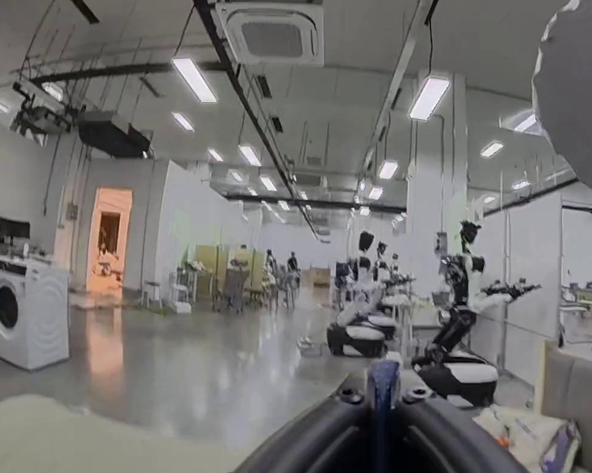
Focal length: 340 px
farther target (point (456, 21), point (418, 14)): Point (456, 21).
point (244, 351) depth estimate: 4.16 m.
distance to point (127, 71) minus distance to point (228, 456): 3.80 m.
